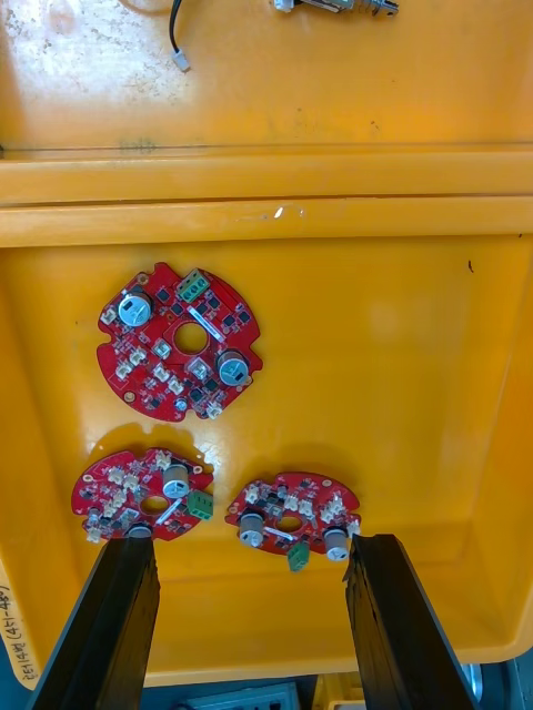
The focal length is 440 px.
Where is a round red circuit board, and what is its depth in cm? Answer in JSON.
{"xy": [116, 494], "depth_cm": 28.7}
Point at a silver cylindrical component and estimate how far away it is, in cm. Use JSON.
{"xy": [250, 528], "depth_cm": 29.8}
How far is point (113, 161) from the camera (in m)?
0.16
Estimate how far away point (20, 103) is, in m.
0.21
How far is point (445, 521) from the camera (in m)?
0.33
